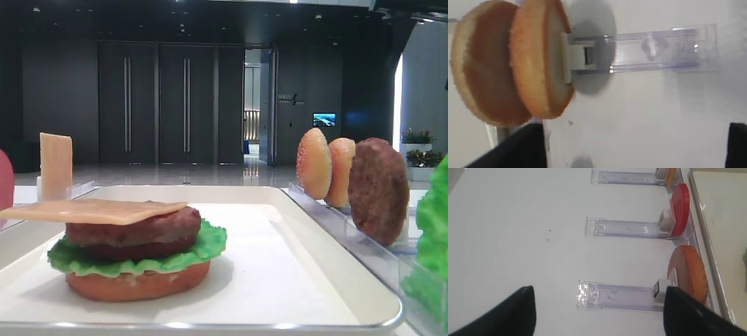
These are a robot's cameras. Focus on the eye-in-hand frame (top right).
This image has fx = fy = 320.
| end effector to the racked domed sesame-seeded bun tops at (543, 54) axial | 8.3 centimetres |
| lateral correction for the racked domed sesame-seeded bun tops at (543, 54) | left |
